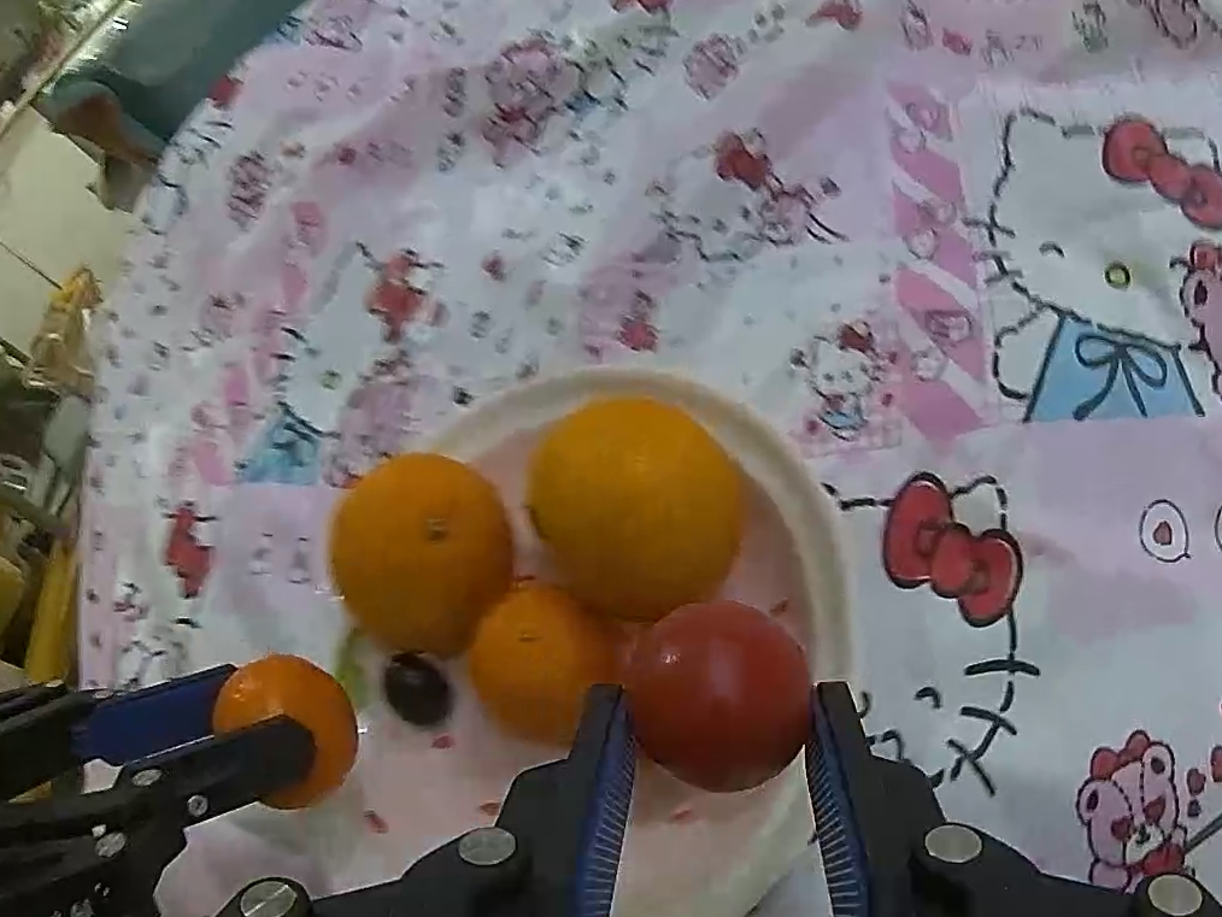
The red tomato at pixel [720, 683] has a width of 1.1in.
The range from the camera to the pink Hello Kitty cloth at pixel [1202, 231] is 7.4in.
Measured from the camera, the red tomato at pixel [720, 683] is 4.1in away.
